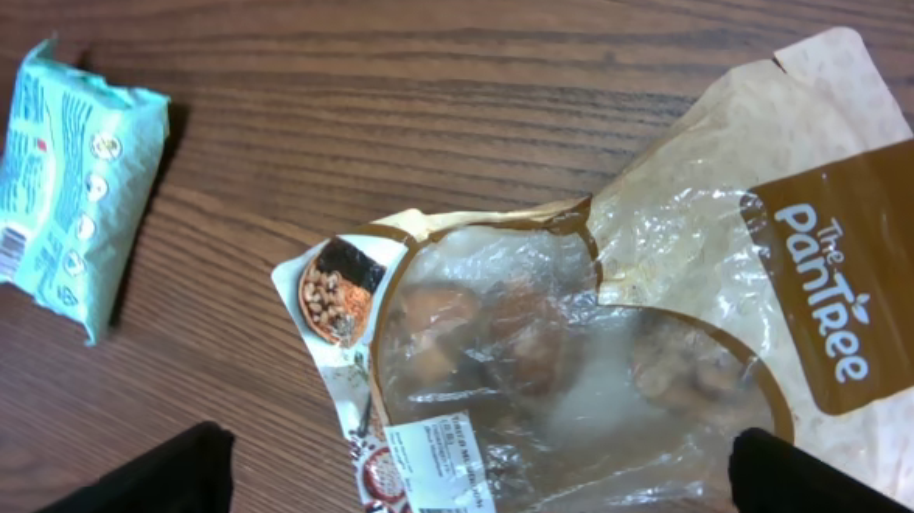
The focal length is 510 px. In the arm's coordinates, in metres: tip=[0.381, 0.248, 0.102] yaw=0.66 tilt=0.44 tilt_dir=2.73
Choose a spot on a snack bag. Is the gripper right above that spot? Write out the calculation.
Snack bag: at (557, 344)
Going straight down, the gripper lands at: (545, 356)
Error right in the image ≈ 0.004 m
Error up in the image ≈ 0.004 m
Image right, in the arm's axes = (cos(yaw), sin(yaw)) = (cos(0.66), sin(0.66)) = (0.790, 0.613)
Image up, in the arm's axes = (-sin(yaw), cos(yaw)) = (-0.613, 0.790)
Move = error right * image right + error up * image up = 0.004 * (0.790, 0.613) + 0.004 * (-0.613, 0.790) = (0.001, 0.006) m
Goal = tip + move = (0.381, 0.248) + (0.001, 0.006) = (0.382, 0.254) m
Length of the move = sqrt(0.001^2 + 0.006^2) = 0.006 m
Lined up (within 0.02 m)? 0.006 < 0.02, so yes
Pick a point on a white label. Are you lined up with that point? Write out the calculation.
White label: at (432, 442)
Going straight down, the gripper lands at: (545, 356)
Error right in the image ≈ -0.038 m
Error up in the image ≈ -0.030 m
Image right, in the arm's axes = (cos(yaw), sin(yaw)) = (cos(0.66), sin(0.66)) = (0.790, 0.613)
Image up, in the arm's axes = (-sin(yaw), cos(yaw)) = (-0.613, 0.790)
Move = error right * image right + error up * image up = -0.038 * (0.790, 0.613) + (-0.030) * (-0.613, 0.790) = (-0.012, -0.047) m
Goal = tip + move = (0.381, 0.248) + (-0.012, -0.047) = (0.369, 0.201) m
Length of the move = sqrt((-0.012)^2 + (-0.047)^2) = 0.049 m
Lined up (within 0.02 m)? 0.049 >= 0.02, so no
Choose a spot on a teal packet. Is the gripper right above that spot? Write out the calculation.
Teal packet: at (87, 129)
Going straight down, the gripper lands at: (545, 356)
Error right in the image ≈ -0.198 m
Error up in the image ≈ 0.086 m
Image right, in the arm's axes = (cos(yaw), sin(yaw)) = (cos(0.66), sin(0.66)) = (0.790, 0.613)
Image up, in the arm's axes = (-sin(yaw), cos(yaw)) = (-0.613, 0.790)
Move = error right * image right + error up * image up = -0.198 * (0.790, 0.613) + 0.086 * (-0.613, 0.790) = (-0.209, -0.053) m
Goal = tip + move = (0.381, 0.248) + (-0.209, -0.053) = (0.172, 0.195) m
Length of the move = sqrt((-0.209)^2 + (-0.053)^2) = 0.216 m
Lined up (within 0.02 m)? 0.216 >= 0.02, so no
